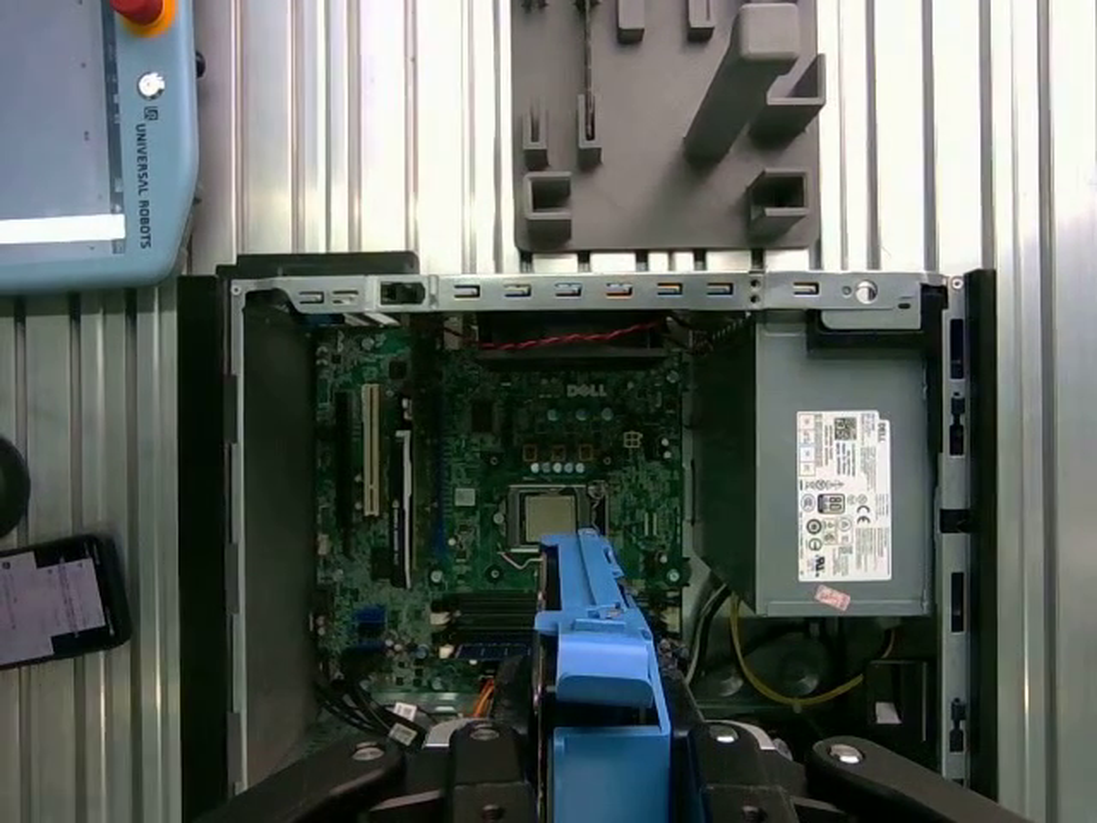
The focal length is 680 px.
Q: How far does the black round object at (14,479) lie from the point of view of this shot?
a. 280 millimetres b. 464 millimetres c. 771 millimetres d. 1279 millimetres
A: b
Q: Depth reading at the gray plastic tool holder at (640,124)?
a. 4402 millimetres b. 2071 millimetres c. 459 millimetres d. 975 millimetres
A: c
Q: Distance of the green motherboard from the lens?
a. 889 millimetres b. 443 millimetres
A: b
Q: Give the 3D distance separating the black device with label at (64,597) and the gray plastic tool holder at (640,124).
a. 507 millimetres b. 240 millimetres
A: a
